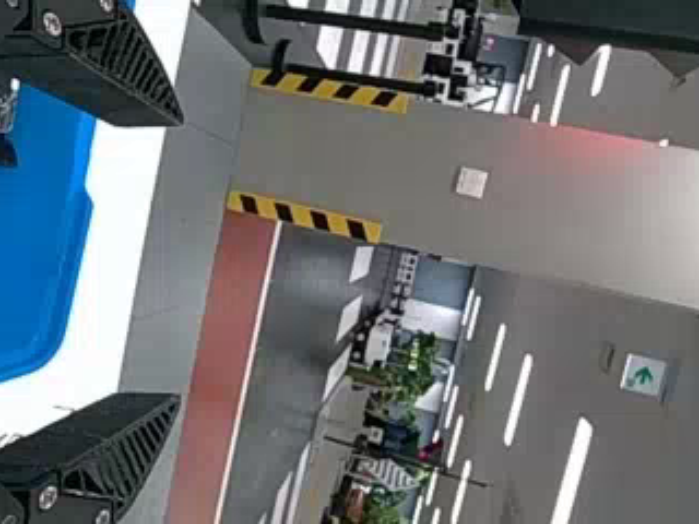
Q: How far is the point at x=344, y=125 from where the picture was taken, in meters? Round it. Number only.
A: 2.3
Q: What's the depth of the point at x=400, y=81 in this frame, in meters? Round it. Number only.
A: 2.6
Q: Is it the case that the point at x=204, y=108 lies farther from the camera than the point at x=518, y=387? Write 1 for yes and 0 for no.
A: 0
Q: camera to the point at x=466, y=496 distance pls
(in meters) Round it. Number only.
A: 7.9
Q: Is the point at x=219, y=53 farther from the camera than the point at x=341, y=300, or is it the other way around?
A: point at x=341, y=300
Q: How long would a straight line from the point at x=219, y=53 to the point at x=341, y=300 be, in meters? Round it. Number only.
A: 5.0
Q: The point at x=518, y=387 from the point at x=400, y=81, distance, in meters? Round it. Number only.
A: 5.2
